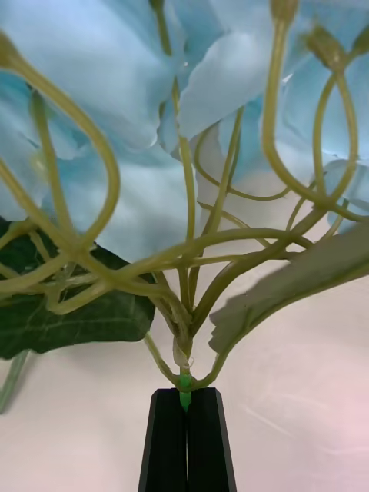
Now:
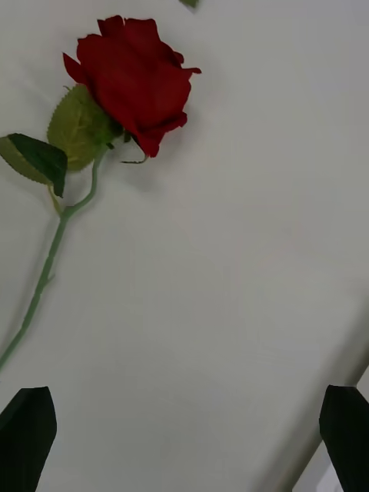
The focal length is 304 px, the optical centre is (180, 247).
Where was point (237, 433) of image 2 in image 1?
out of view
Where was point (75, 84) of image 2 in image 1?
out of view
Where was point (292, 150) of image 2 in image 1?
out of view
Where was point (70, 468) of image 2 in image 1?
out of view
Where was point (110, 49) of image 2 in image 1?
out of view
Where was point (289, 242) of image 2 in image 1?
out of view
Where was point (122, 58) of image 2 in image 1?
out of view
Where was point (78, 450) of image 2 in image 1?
out of view
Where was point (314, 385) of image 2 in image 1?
out of view
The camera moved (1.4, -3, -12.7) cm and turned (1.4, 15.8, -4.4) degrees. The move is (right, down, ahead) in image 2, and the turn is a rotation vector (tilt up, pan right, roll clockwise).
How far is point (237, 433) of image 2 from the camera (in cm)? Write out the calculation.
Same point in image 1: out of view, so can't triangulate
Depth by eye ≈ 32.5 cm
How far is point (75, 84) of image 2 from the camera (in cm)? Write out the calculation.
Same point in image 1: out of view, so can't triangulate
Depth by eye ≈ 23.6 cm
